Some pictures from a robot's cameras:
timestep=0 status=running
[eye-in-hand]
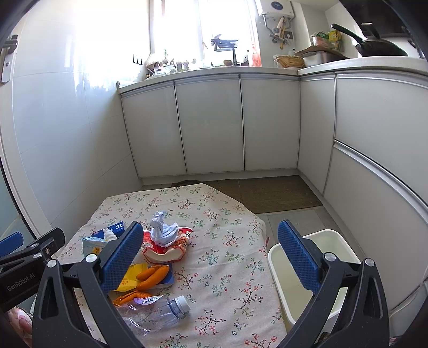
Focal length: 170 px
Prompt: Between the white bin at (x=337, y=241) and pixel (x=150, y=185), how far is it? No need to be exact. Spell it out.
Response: forty-eight inches

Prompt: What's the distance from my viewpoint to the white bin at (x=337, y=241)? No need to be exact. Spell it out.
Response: twelve inches

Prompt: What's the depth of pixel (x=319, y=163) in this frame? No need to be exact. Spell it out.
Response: thirty inches

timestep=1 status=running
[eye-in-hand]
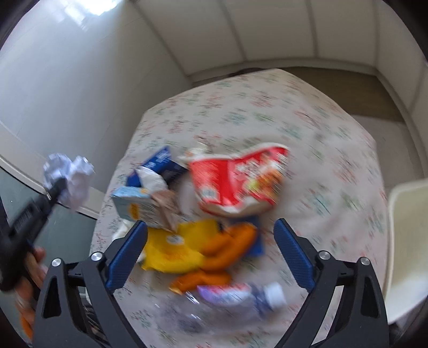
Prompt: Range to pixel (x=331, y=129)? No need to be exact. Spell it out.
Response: nine inches

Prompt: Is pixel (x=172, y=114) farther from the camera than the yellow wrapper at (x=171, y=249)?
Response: yes

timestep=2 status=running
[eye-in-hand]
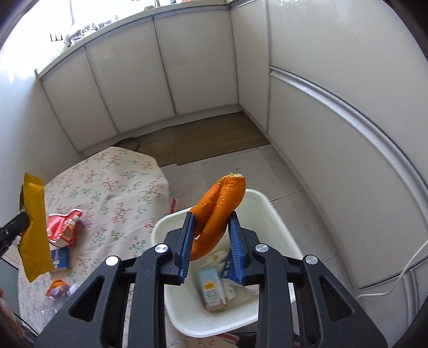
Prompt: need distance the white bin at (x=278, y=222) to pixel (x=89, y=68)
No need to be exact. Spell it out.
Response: forty-two inches

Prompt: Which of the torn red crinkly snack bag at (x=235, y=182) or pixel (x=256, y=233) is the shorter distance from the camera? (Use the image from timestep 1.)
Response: pixel (x=256, y=233)

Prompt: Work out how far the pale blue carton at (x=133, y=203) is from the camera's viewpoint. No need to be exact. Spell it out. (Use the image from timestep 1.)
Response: nine inches

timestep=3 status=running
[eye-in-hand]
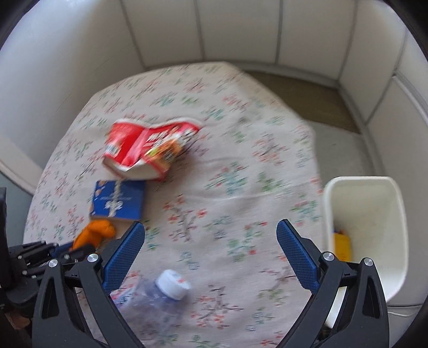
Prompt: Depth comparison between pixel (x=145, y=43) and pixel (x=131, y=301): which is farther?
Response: pixel (x=145, y=43)

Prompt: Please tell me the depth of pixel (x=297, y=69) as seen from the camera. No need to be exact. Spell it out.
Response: twenty-six inches

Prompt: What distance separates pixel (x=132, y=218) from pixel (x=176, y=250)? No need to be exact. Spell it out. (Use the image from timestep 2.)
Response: eleven inches

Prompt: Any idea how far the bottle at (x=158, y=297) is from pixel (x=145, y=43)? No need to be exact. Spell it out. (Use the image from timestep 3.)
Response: forty-three inches

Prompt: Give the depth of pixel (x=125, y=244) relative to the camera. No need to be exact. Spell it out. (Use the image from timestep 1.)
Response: three inches

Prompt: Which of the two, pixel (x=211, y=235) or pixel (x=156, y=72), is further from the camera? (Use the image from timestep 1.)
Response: pixel (x=156, y=72)

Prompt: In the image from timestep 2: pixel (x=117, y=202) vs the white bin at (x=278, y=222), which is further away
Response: pixel (x=117, y=202)

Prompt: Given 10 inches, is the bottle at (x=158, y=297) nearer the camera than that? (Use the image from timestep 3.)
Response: yes

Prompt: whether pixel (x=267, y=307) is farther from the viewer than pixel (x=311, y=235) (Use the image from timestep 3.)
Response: no

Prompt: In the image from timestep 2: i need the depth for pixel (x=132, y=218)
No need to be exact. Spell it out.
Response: twelve inches

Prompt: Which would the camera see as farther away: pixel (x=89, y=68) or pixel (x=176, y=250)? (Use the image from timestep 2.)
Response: pixel (x=89, y=68)

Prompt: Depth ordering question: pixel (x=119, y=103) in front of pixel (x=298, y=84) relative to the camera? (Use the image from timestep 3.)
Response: yes

